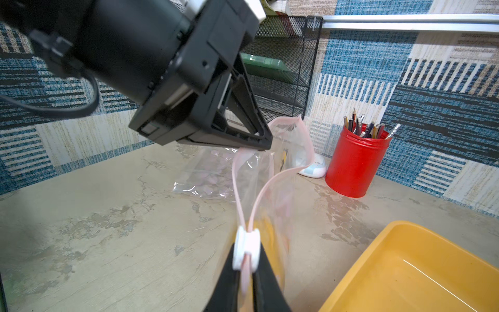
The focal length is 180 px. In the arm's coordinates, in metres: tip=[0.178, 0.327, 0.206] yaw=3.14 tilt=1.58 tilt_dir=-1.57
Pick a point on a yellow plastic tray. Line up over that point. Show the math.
Yellow plastic tray: at (413, 272)
Spot straight below the gripper: (247, 254)
Offset right in the image: about 0.298 m
Offset up in the image: about 0.122 m (measured parallel to the ground, though from here the point appears below the landing spot)
Image right, in the arm's axes = (cos(yaw), sin(yaw)) = (cos(3.14), sin(3.14)) = (-1.000, 0.002)
Image up, in the arm's axes = (-sin(yaw), cos(yaw)) = (-0.002, -1.000)
Move = offset right * image right + offset up * image up = 0.298 * (-1.000, 0.002) + 0.122 * (-0.002, -1.000) = (-0.298, -0.121) m
New position = tip + move = (0.178, 0.327) + (-0.298, -0.121) = (-0.120, 0.206) m
Distance to move = sqrt((-0.298)^2 + (-0.121)^2) = 0.322 m
Already lined up (within 0.02 m)? 0.322 >= 0.02, so no
